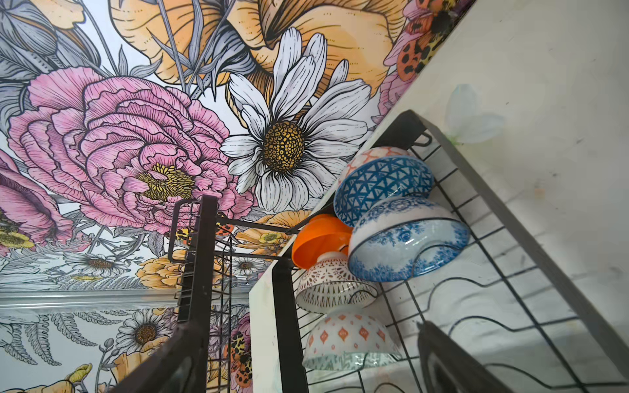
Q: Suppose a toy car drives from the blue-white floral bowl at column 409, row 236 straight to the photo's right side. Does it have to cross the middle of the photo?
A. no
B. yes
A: A.
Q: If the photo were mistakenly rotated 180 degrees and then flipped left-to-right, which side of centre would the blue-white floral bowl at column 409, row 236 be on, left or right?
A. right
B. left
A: A.
